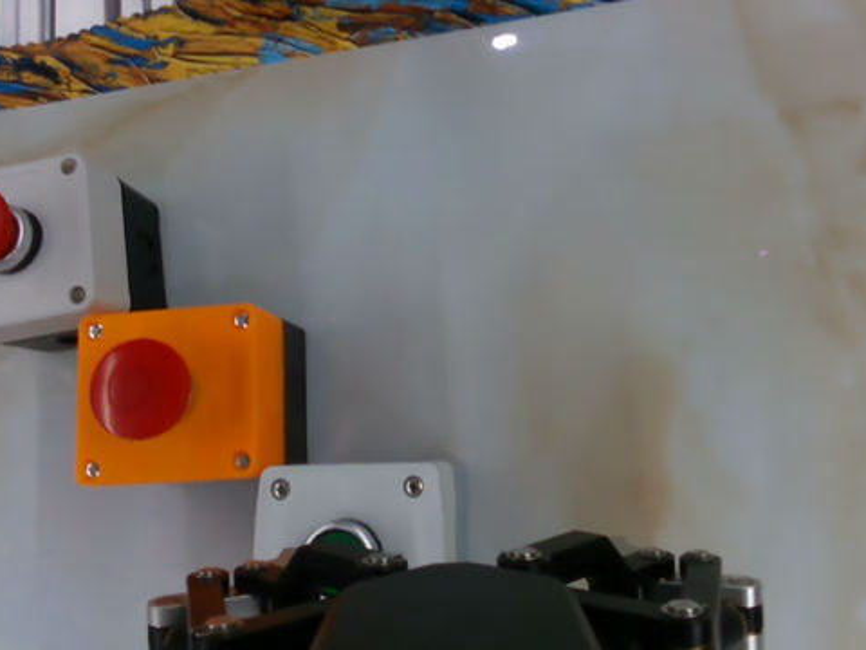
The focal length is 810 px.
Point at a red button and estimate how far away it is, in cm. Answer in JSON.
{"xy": [139, 381], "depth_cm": 32.0}
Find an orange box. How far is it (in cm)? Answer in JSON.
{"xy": [192, 378], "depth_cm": 33.7}
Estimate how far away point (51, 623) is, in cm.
40.2
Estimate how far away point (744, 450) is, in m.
0.363
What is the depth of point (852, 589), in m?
0.347
